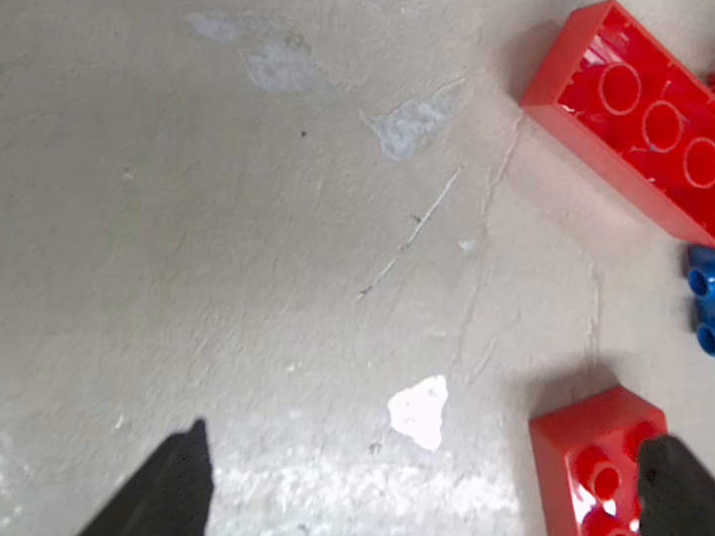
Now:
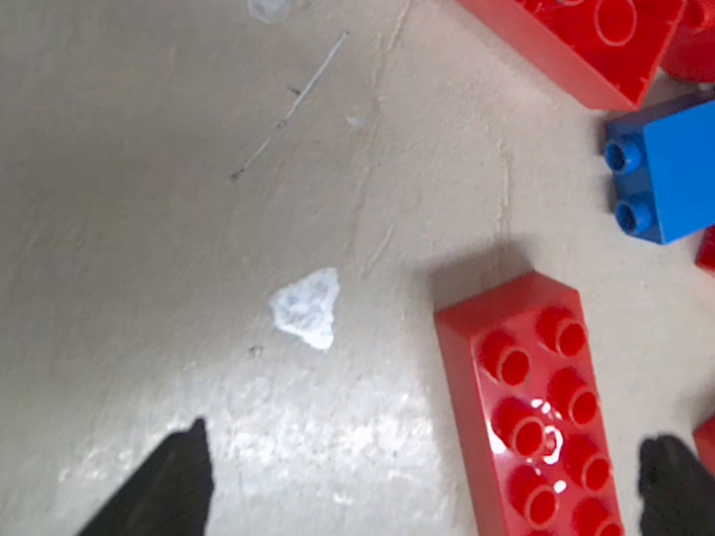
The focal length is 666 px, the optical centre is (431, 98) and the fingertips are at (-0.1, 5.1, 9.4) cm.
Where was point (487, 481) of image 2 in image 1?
out of view
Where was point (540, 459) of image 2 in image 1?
out of view
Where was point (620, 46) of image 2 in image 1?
[706, 188]
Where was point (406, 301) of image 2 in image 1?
[504, 408]
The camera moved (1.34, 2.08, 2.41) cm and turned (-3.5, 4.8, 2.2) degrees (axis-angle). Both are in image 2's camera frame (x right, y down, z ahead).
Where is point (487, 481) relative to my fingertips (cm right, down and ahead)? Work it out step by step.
In image 1: out of view, so can't triangulate
Depth ≈ 15.7 cm
Right of the camera ≈ 1.3 cm
Down from the camera ≈ 8.5 cm
Offset = (right, down, depth) - fingertips = (1.3, 8.5, 15.7) - (-0.1, 5.1, 9.4) = (1.4, 3.4, 6.3) cm
Would closing now pinch that exact spot? no
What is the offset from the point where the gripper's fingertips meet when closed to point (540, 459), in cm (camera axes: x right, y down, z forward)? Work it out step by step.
In image 1: out of view, so can't triangulate
Depth ≈ 15.7 cm
Right of the camera ≈ 2.6 cm
Down from the camera ≈ 8.0 cm
Offset = (right, down, depth) - fingertips = (2.6, 8.0, 15.7) - (-0.1, 5.1, 9.4) = (2.7, 2.9, 6.3) cm
Would closing now pinch that exact spot? no
